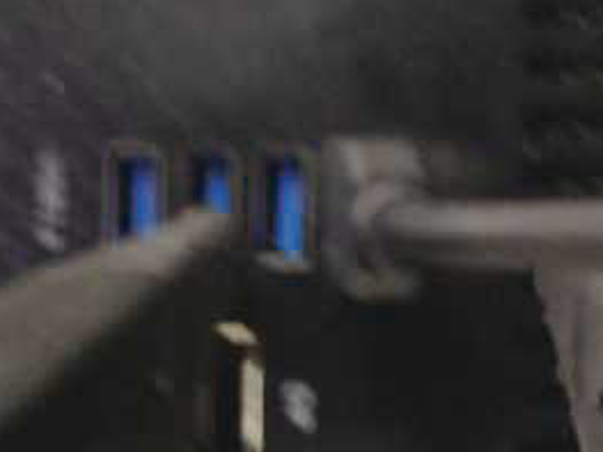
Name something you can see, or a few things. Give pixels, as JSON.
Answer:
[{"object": "USB", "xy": [370, 216]}]

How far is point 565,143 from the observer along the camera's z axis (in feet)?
0.559

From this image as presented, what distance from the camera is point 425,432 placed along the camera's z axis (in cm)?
16.8

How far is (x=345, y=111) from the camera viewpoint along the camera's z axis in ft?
0.558

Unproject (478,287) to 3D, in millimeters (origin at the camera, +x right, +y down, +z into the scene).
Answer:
(20, 7, 166)

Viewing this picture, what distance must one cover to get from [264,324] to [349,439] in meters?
0.016

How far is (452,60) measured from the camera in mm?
170

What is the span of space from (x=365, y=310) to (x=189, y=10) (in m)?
0.040

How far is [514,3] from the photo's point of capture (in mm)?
170

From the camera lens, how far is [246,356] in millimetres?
169

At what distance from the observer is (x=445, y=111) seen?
17.0 centimetres

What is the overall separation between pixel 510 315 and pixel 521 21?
3.4cm

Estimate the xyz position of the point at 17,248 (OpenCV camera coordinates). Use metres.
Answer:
(-0.034, 0.003, 0.181)

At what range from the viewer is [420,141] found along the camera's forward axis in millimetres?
171

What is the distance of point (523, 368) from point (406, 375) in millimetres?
13
